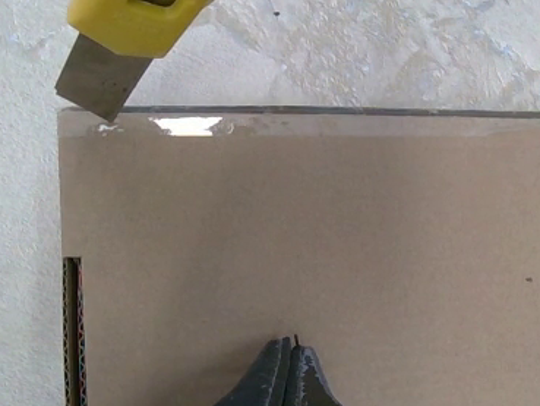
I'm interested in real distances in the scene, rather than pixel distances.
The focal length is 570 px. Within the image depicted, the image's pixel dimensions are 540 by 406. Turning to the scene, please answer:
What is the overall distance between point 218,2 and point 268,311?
0.402ft

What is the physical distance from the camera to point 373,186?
0.173 m

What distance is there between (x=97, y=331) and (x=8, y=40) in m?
0.109

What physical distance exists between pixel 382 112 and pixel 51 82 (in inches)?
4.50

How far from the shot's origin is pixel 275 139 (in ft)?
0.565

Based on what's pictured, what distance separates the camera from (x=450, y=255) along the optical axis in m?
0.169

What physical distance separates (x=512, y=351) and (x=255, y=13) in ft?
0.491

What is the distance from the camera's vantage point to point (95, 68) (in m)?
0.136

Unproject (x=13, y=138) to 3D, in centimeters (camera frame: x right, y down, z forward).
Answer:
(-8.0, -2.0, 19.0)

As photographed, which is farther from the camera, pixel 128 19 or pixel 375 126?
pixel 375 126

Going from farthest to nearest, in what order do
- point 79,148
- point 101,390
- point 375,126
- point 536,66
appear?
point 536,66, point 375,126, point 79,148, point 101,390

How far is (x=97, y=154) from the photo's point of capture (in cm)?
16.2

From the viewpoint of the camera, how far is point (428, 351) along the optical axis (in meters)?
0.159

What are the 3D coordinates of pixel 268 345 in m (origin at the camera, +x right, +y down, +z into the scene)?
(0.000, 0.035, 0.138)

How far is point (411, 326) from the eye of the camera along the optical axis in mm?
160

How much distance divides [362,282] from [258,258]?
0.031 metres

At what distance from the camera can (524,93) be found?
9.20 inches

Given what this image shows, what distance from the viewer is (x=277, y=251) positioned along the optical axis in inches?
6.33

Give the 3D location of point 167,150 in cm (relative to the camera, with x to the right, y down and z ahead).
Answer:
(-2.8, -1.4, 16.5)

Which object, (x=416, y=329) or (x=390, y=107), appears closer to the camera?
(x=416, y=329)

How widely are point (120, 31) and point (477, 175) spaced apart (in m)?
0.116

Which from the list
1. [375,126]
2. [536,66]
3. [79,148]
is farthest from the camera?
[536,66]

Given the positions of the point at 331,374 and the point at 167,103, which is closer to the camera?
the point at 331,374
